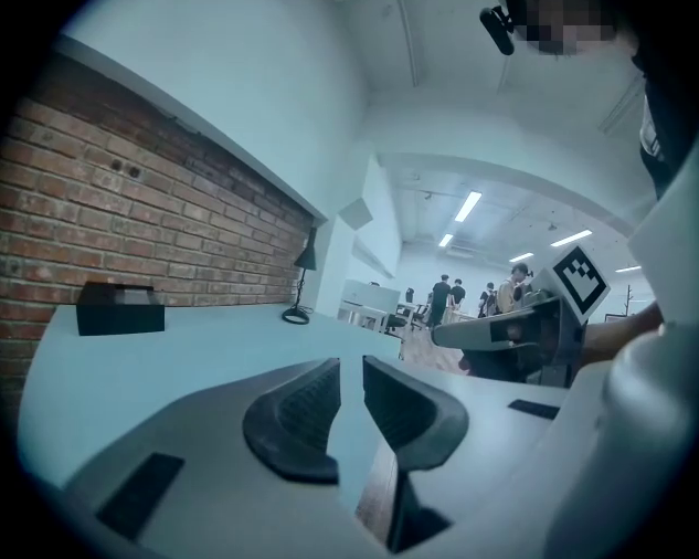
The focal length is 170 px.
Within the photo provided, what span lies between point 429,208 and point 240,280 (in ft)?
12.86

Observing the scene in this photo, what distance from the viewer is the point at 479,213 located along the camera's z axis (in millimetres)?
2968

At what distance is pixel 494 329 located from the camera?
0.12 metres

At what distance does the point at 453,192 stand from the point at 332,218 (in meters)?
2.79

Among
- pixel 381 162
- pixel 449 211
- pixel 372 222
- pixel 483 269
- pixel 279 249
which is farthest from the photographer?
pixel 483 269

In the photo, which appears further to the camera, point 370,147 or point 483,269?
point 483,269

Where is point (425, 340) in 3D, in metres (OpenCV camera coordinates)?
(1.723, 1.399, 3.467)

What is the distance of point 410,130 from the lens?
1.12 m

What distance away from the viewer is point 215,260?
24.98 inches

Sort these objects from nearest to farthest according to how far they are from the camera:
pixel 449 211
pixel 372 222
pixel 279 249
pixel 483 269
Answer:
pixel 279 249 → pixel 372 222 → pixel 449 211 → pixel 483 269

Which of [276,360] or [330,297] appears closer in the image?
[276,360]

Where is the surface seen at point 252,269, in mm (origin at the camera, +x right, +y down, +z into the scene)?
(-533, -56, 840)

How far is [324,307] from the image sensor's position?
129.4 cm

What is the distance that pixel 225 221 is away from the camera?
637 mm

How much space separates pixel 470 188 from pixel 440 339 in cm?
343.2

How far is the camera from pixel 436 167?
1193 mm

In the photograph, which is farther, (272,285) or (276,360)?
(272,285)

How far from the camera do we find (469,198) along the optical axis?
7.683 feet

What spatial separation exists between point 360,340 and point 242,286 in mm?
674

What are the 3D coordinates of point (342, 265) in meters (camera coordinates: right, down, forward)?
(-0.058, -0.122, 1.458)

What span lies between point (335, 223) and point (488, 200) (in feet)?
10.61

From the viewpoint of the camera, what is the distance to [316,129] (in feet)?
2.63

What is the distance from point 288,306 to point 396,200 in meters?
3.34
